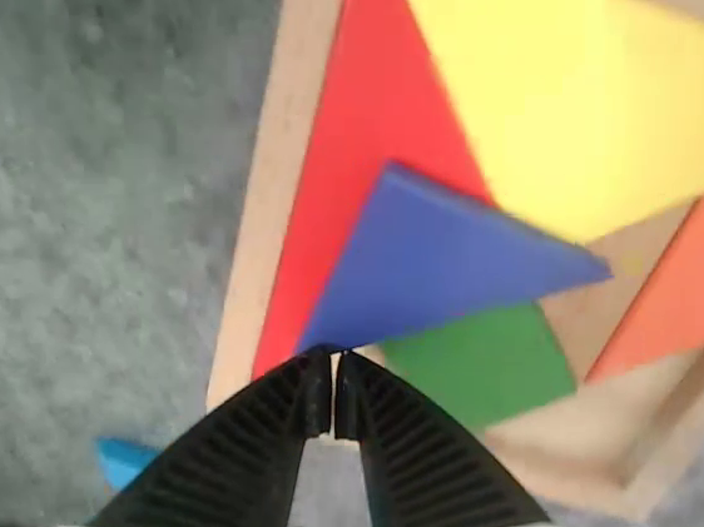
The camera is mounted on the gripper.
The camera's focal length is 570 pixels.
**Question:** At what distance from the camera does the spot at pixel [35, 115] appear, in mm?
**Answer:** 119 mm.

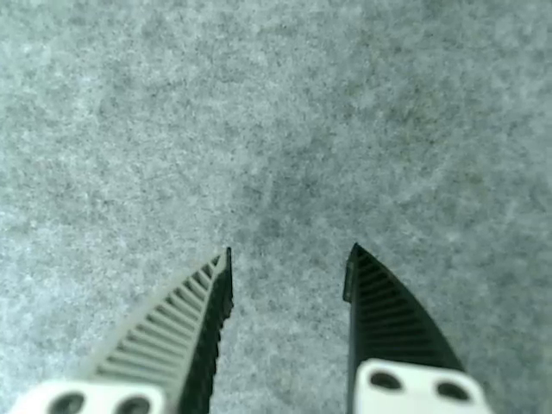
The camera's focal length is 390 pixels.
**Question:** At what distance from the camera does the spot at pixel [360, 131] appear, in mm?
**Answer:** 122 mm.

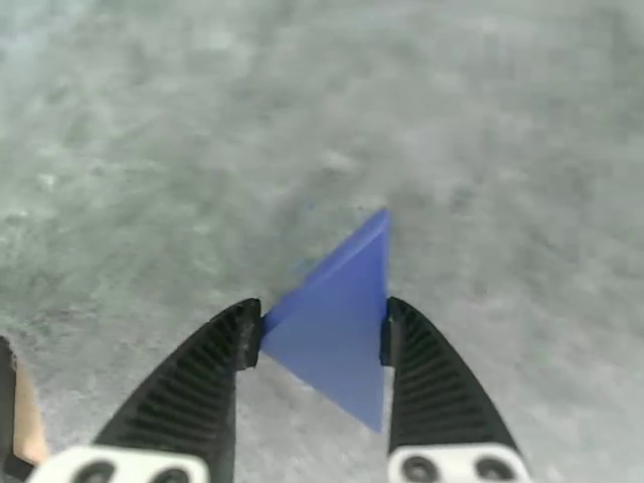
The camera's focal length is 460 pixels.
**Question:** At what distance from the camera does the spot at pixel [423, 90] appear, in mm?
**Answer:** 118 mm.

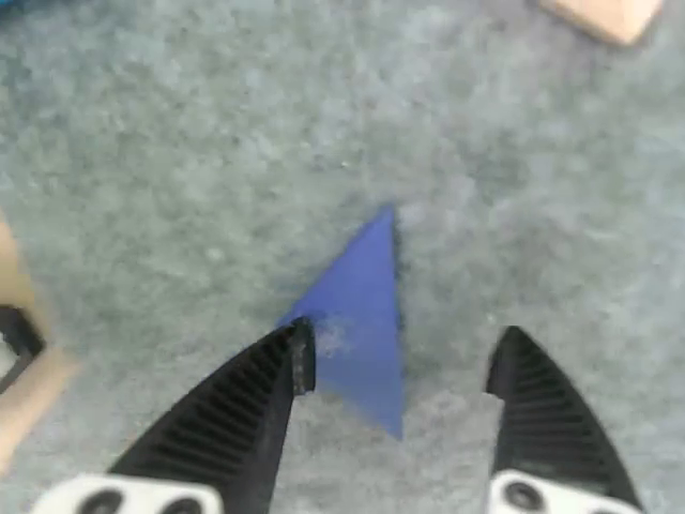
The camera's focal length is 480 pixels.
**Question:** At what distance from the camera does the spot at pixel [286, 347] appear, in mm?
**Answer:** 116 mm.

